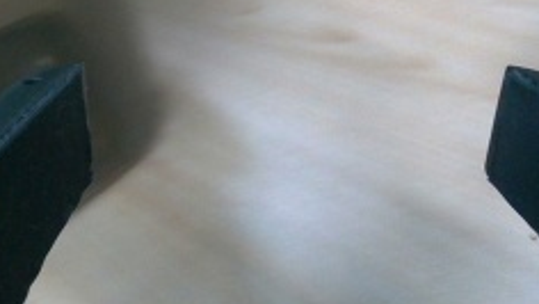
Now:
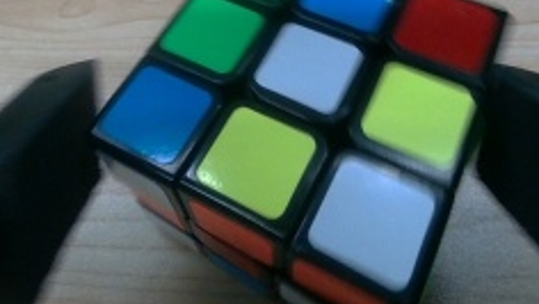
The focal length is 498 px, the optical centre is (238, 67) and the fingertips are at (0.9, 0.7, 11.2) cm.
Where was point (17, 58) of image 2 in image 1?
[428, 5]
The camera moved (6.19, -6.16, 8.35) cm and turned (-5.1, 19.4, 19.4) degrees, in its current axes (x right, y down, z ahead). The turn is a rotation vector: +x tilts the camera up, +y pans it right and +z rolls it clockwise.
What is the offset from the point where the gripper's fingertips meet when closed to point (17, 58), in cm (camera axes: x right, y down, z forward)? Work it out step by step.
In image 1: (428, 5)
Lens distortion: small
With the camera's turn undone = (428, 5) rotated by (5.1, -19.4, -19.4) degrees = (219, -65)
Shift in x = 219 − 17 = 202 px
Pixels from centre = 219 − 238 = -19 px
Depth = (focal length × move right − pixels from centre × move ahead) / shift = (498 × 6.19 − (-19) × 8.35) / 202 = (3082.62 − (-158.65)) / 202 = 3241.27 / 202 = 16.0 cm
Right of the camera = (x − centre x) × depth / focal length = (17 − 238) × 16.0 / 498 = -7.1 cm
Down from the camera = (y − centre y) × depth / focal length = (58 − 67) × 16.0 / 498 = -0.3 cm
Offset = (right, down, depth) − fingertips = (-7.1, -0.3, 16.0) − (0.9, 0.7, 11.2) = (-8.0, -1.0, 4.8) cm
Between the fingers? no
